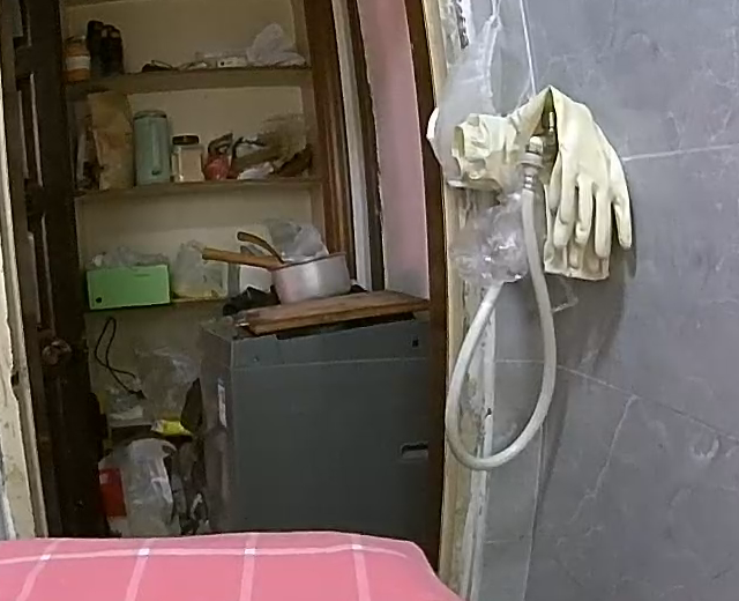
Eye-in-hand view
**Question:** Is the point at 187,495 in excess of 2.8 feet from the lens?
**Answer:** Yes

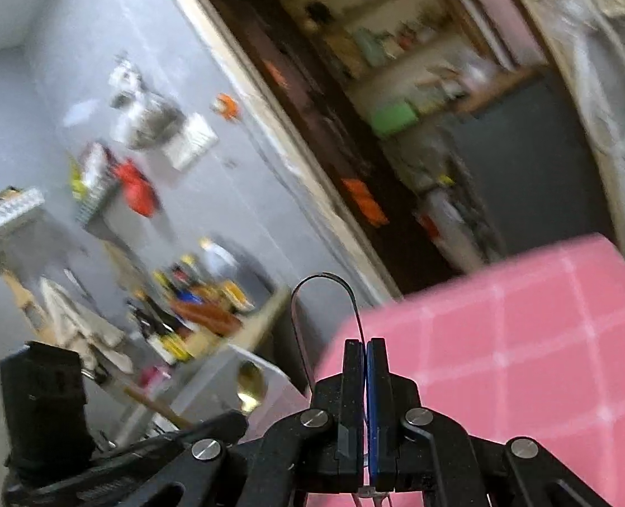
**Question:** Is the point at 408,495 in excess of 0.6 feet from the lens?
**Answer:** Yes

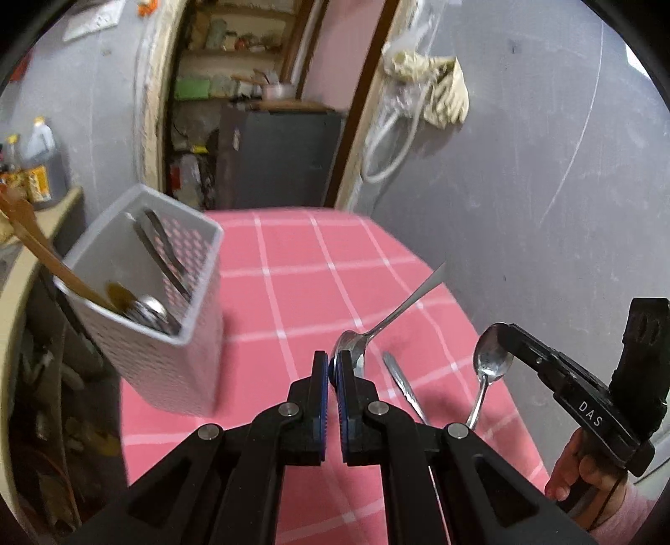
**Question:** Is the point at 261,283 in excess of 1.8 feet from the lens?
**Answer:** No

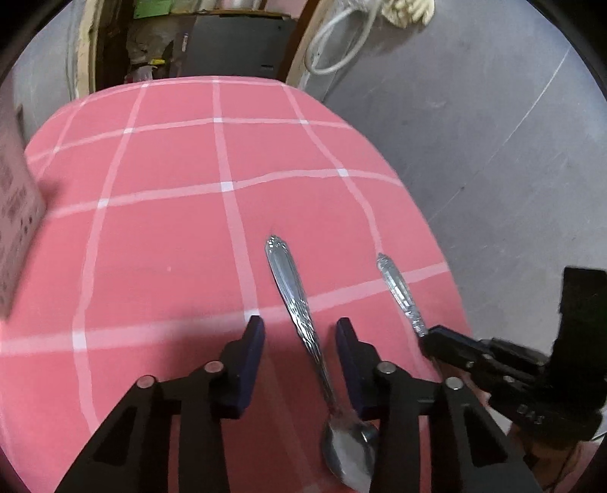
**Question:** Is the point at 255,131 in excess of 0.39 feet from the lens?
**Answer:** Yes

